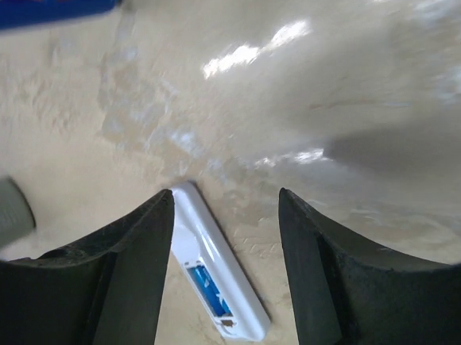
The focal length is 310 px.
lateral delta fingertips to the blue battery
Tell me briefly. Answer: Probably 0.5 inches left.
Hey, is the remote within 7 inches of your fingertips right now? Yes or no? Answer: Yes
